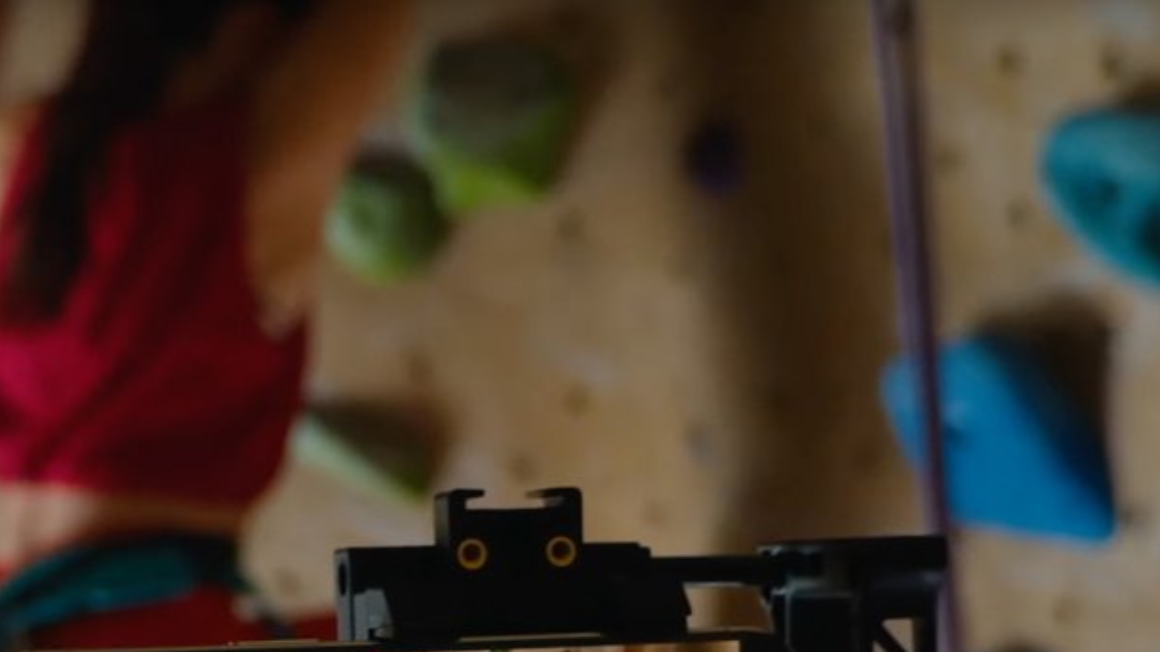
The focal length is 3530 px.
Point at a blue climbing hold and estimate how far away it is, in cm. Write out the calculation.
Pixel: (1006, 441)
Endpoints: (896, 359), (1111, 536)
Apparent size = sqrt((1111 - 896)^2 + (536 - 359)^2) = 278 px
True size: about 25.2 cm
Depth = focal length * true size / apparent size = 3530 * 25.2 / 278 = 320.0 cm
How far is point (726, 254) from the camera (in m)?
3.331
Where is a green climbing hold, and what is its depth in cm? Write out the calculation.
Pixel: (494, 121)
Endpoints: (458, 214), (524, 42)
Apparent size = sqrt((524 - 458)^2 + (214 - 42)^2) = 184 px
True size: about 17.2 cm
Depth = focal length * true size / apparent size = 3530 * 17.2 / 184 = 330.0 cm
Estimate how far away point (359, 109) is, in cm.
338.7
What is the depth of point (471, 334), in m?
3.474
